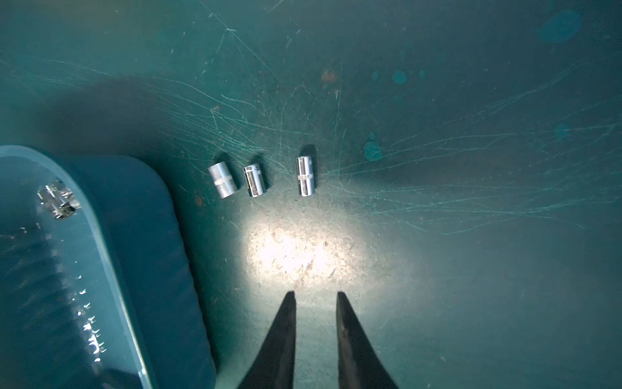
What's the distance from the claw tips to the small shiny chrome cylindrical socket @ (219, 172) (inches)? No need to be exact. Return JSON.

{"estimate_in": 4}

